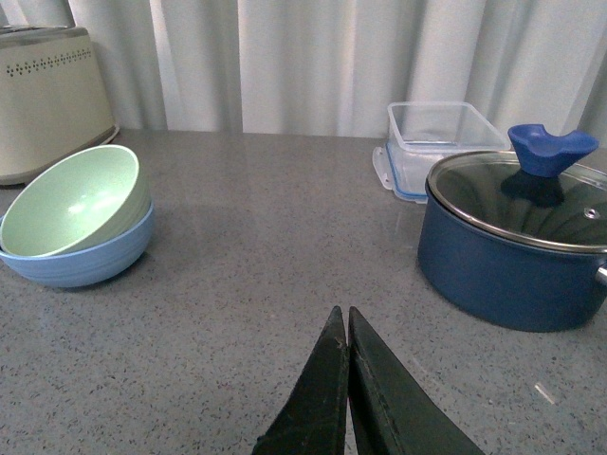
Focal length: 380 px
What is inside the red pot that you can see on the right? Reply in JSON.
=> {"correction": "The pot on the right is dark blue, not red.", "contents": "can't be made out through the lid"}
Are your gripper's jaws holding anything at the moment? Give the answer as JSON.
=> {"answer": "no"}
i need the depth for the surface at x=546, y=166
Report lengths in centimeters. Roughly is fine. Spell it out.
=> Twenty-eight centimetres
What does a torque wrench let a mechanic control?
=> It lets a mechanic control how tightly a bolt or nut is turned.
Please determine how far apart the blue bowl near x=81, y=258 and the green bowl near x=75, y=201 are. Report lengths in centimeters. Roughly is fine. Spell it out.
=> Twelve centimetres
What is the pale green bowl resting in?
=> The pale green bowl is resting in a light blue bowl.
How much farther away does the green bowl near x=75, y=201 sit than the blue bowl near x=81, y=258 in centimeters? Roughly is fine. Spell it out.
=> Nine centimetres
